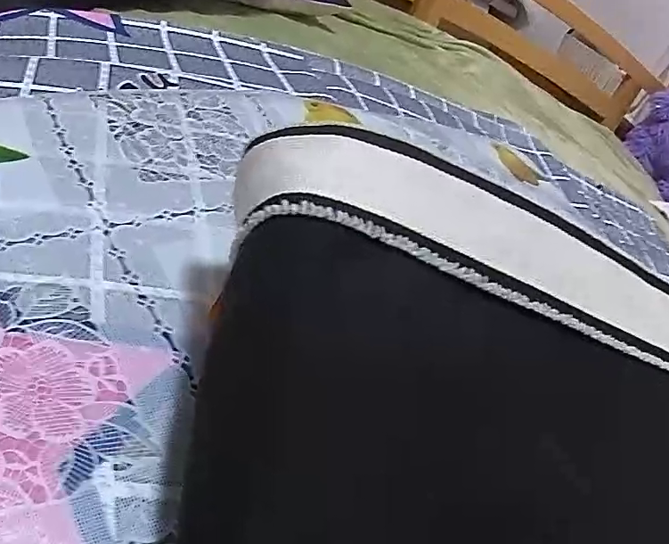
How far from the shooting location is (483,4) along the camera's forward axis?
2010 mm

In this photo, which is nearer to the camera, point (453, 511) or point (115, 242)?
point (453, 511)

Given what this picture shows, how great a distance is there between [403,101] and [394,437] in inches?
16.55

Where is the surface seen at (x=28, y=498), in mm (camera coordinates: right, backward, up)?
(-71, -105, -51)

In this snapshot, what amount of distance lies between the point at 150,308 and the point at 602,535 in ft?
0.52

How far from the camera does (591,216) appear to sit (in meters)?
0.55

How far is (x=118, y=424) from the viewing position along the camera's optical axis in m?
0.13

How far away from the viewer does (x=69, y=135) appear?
0.23m

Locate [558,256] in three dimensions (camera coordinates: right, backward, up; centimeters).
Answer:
(8.3, -19.1, 1.0)

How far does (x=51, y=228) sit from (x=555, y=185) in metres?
0.52

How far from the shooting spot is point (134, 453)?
0.13 meters

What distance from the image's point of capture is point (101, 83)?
284mm

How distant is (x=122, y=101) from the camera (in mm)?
269

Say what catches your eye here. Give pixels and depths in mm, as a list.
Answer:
- white waistband (460,224): 177 mm

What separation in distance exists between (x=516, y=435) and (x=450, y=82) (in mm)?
656

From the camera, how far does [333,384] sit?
5.07 inches

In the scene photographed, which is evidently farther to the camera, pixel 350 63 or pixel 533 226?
pixel 350 63

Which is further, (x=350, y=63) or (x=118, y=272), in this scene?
(x=350, y=63)
